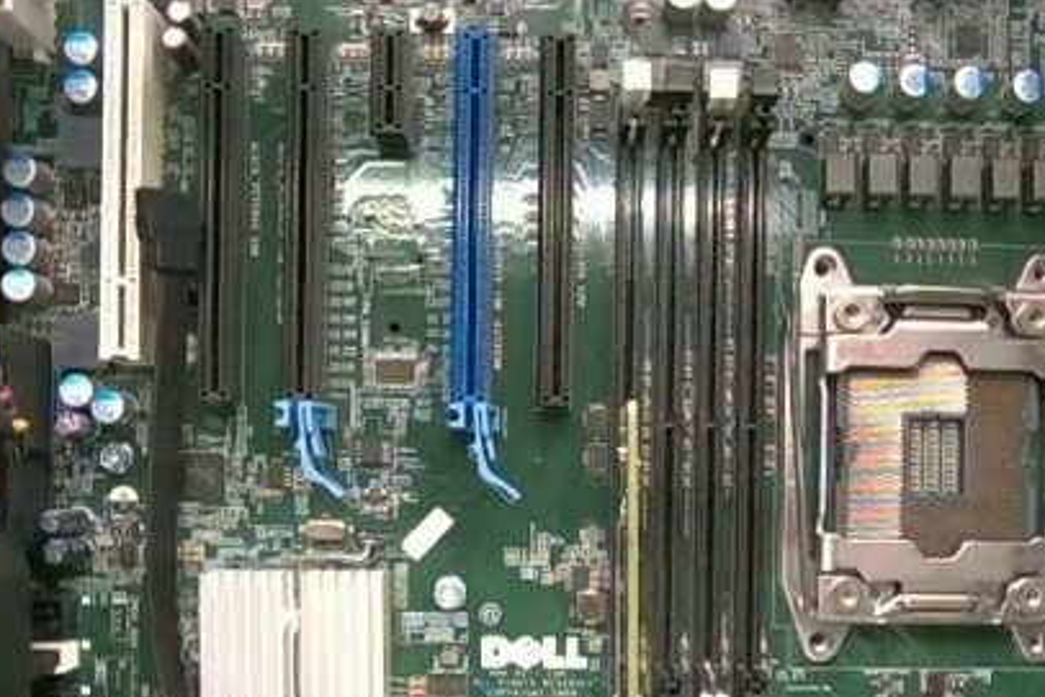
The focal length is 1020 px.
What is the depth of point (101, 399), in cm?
24.1
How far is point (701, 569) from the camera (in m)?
0.251
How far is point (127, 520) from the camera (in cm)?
25.0
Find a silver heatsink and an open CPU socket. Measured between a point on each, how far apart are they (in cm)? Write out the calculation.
Silver heatsink: pixel (294, 654), depth ~ 24.5 cm
Open CPU socket: pixel (940, 451), depth ~ 25.4 cm
Gap across the image ~ 16.7 cm
Depth gap = 25.4 - 24.5 = 0.9 cm
Total distance = sqrt(gap across the image**2 + depth gap**2) = sqrt(16.7**2 + 0.9**2) = 16.7 cm
